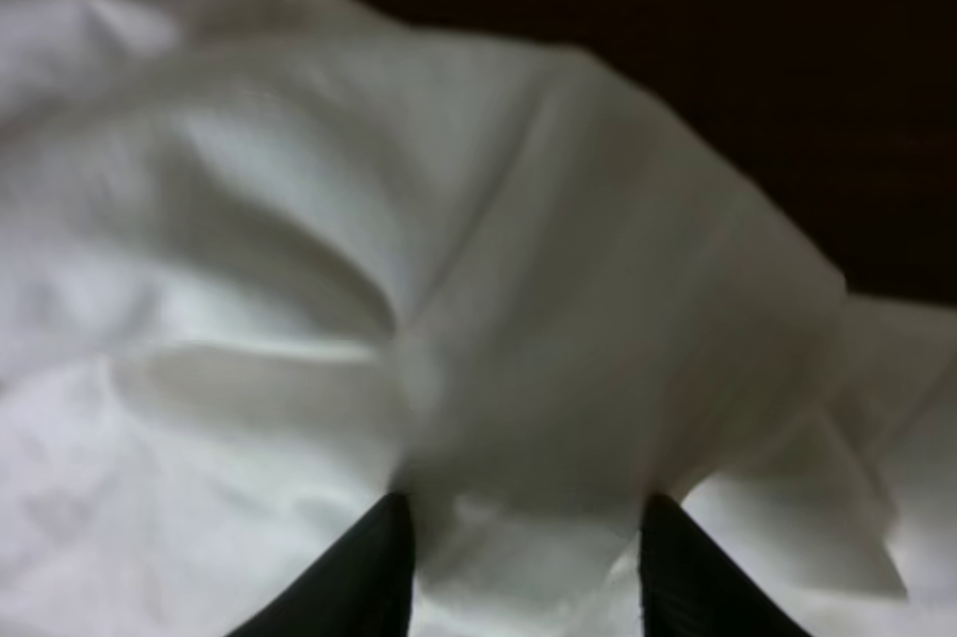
For alignment with the white garment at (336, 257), what lateral step should the arm take, in inches? Answer in JSON. Positive means right.
=> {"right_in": -1.2}
Is the gripper going to be short of the white garment even after moving 1.6 inches in the direction it points? Answer in JSON.
=> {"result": false}
Which way, up or down in its own camera frame, should the end effector shift to point directly at the white garment? Answer in JSON.
=> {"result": "up"}
